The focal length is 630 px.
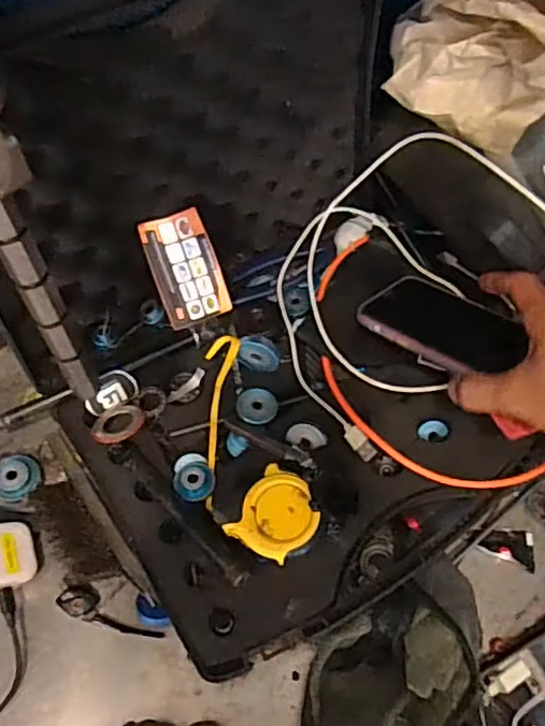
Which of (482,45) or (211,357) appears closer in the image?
(482,45)

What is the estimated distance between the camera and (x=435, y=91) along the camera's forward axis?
1.495 ft

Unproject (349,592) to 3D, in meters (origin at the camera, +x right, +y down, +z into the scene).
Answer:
(0.052, 0.155, 0.423)

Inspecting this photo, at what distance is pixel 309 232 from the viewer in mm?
534

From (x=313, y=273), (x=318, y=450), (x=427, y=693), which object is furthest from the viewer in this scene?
(x=313, y=273)

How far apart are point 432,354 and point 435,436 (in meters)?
0.07

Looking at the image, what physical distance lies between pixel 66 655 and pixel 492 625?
316 mm

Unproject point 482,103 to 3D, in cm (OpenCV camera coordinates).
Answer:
(15.2, -18.8, 45.9)

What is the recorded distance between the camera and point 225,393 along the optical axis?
50.1 cm

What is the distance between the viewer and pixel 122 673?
45.6 centimetres

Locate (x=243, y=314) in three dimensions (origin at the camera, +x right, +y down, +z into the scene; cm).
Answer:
(-2.4, -4.0, 52.9)

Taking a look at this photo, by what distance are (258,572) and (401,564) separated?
97 millimetres

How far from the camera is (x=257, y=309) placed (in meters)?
0.53

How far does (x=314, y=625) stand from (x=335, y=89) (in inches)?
15.53

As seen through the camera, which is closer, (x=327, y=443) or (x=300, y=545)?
(x=300, y=545)

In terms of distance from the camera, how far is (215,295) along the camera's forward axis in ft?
1.71

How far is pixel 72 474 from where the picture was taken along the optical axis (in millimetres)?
517

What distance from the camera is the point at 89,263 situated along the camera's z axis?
49.0cm

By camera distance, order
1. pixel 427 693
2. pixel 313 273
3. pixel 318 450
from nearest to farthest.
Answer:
pixel 427 693 → pixel 318 450 → pixel 313 273

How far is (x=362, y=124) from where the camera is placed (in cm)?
50.3

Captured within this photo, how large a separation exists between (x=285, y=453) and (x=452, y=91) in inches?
11.27

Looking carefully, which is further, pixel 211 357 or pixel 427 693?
pixel 211 357

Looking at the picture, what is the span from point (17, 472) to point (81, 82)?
0.29 m
